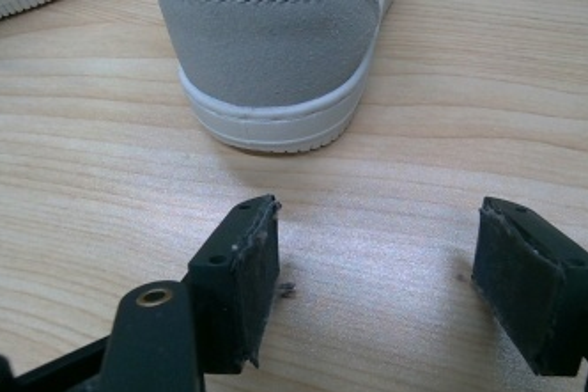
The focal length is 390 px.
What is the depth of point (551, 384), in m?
0.093
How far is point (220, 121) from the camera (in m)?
0.112
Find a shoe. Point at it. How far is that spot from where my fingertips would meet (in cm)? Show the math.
Where the fingertips would meet: pixel (377, 235), depth ≈ 11.2 cm
Shoe: pixel (275, 55), depth ≈ 9.5 cm
Forward = object depth - fingertip depth = 9.5 - 11.2 = -1.7 cm
Right of the fingertips ≈ -2.6 cm
Down from the fingertips ≈ -4.5 cm
Total distance = sqrt(forward^2 + right^2 + down^2) = sqrt((-1.7)^2 + (-2.6)^2 + (-4.5)^2) = 5.5 cm
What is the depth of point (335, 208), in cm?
11.7
